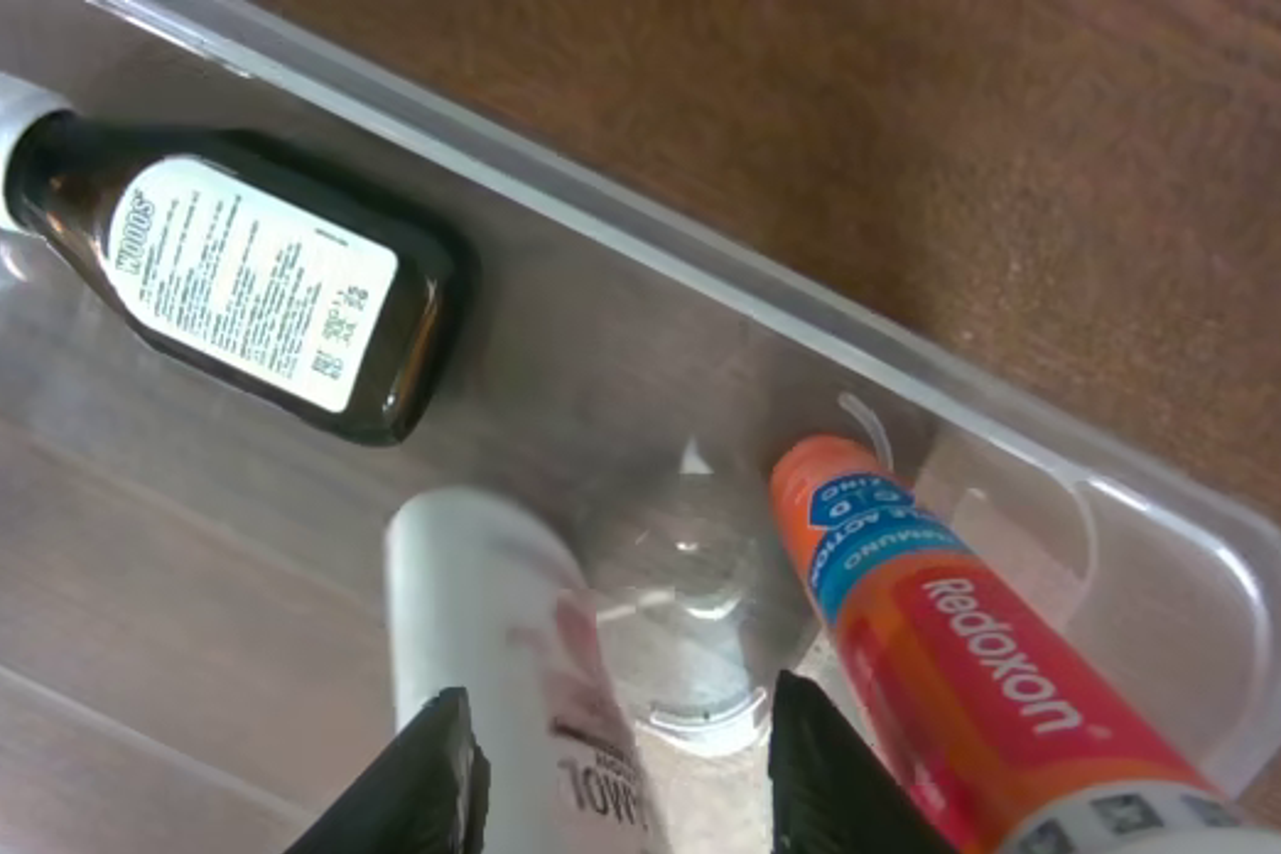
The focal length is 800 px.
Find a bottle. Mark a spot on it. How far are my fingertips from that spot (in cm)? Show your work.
Where the fingertips would meet: at (587, 731), depth ≈ 9.5 cm
Bottle: at (278, 273), depth ≈ 15.8 cm
Forward = object depth - fingertip depth = 15.8 - 9.5 = 6.3 cm
Right of the fingertips ≈ -6.2 cm
Down from the fingertips ≈ -6.8 cm
Total distance = sqrt(forward^2 + right^2 + down^2) = sqrt(6.3^2 + (-6.2)^2 + (-6.8)^2) = 11.2 cm
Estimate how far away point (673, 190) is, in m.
0.180
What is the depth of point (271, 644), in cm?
22.2
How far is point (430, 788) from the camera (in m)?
0.073
